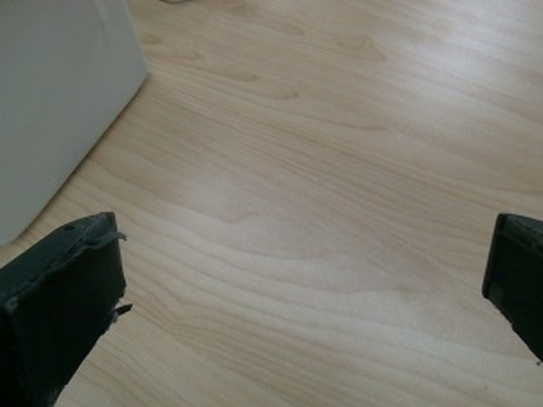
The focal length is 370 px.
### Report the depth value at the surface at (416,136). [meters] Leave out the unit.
0.253

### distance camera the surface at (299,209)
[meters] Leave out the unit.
0.231

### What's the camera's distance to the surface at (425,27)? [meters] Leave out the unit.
0.294

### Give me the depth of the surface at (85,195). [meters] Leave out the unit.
0.234

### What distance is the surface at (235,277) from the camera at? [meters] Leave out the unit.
0.214

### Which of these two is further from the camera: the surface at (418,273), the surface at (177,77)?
surface at (177,77)

